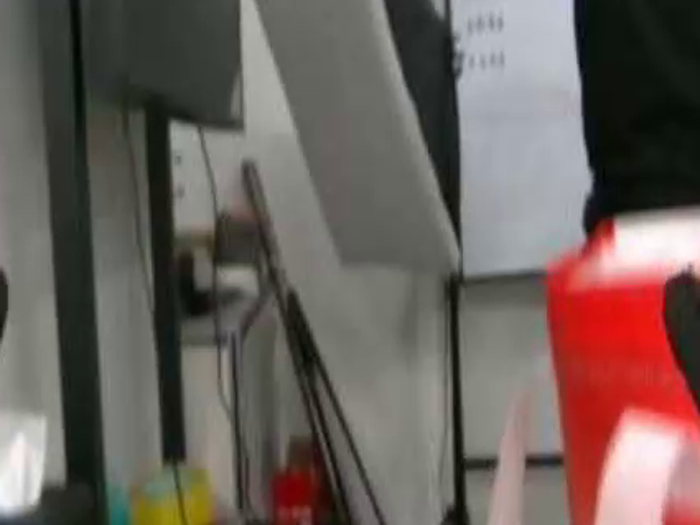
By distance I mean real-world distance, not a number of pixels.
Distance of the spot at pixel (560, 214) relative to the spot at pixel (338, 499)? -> 3.4 feet.
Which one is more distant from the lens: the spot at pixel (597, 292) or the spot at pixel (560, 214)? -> The spot at pixel (560, 214).
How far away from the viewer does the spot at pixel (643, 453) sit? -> 0.9 feet.
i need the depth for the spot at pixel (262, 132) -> 9.5 feet.
